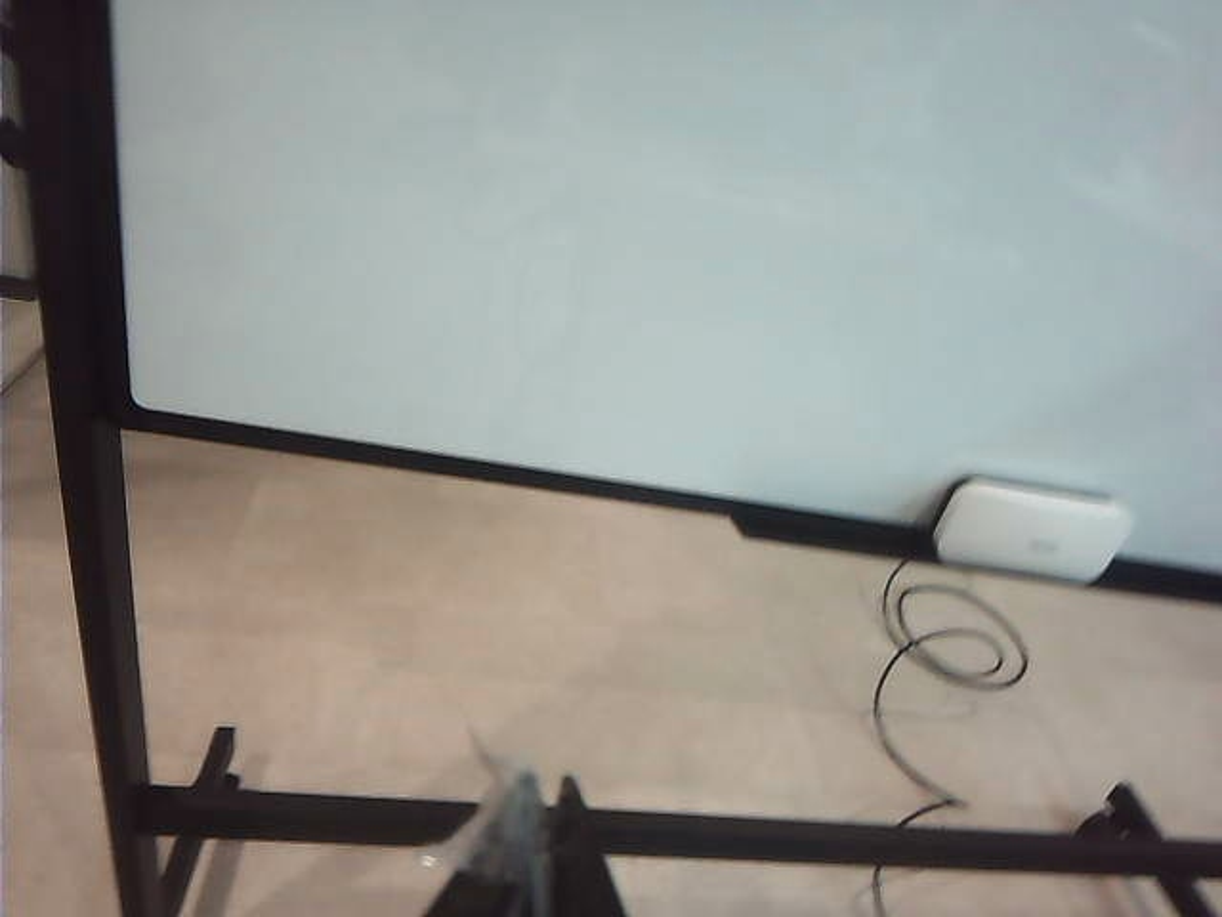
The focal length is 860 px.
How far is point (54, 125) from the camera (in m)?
0.40
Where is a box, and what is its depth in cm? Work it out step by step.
Position in the image: (1032, 532)
Endpoints: (940, 517), (1124, 543)
Span in pixels = √((1124 − 940)² + (543 − 517)²) = 186 px
Physical span ≈ 13.4 cm
Depth = focal length × physical span ÷ span in pixels = 860 × 13.4 ÷ 186 = 62.0 cm
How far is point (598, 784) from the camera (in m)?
1.19
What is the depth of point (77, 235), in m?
0.43
